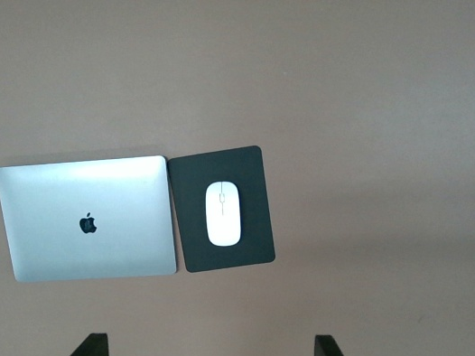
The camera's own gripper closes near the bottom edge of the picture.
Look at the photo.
To line up on the mouse at [222, 213], the camera view shows the gripper should go up.
The depth at the mouse at [222, 213] is 60cm.
